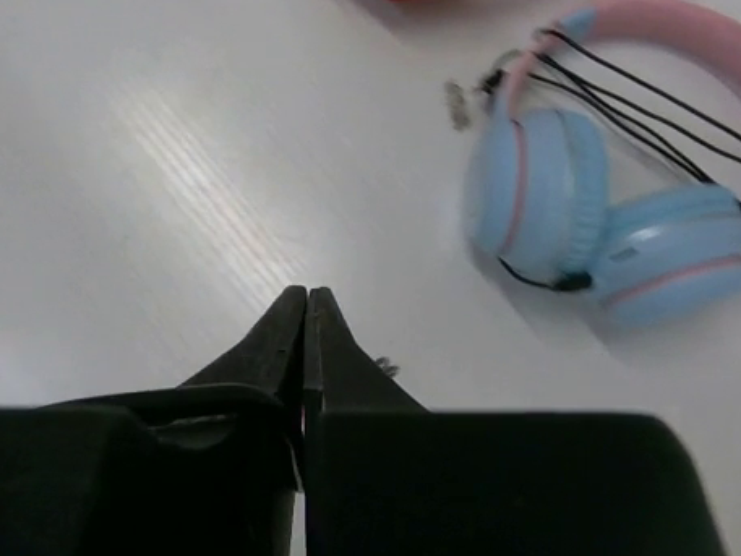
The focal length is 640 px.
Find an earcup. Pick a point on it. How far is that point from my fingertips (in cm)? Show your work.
Where the fingertips would meet: at (307, 301), depth ≈ 14.9 cm
Earcup: at (676, 247), depth ≈ 28.2 cm
Forward = object depth - fingertip depth = 28.2 - 14.9 = 13.3 cm
Right of the fingertips ≈ 16.0 cm
Down from the fingertips ≈ -0.7 cm
Straight-line distance = √(forward² + right² + down²) = √(13.3² + 16.0² + (-0.7)²) = 20.8 cm
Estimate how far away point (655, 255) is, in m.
0.284
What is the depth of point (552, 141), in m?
0.292
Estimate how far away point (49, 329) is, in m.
0.340
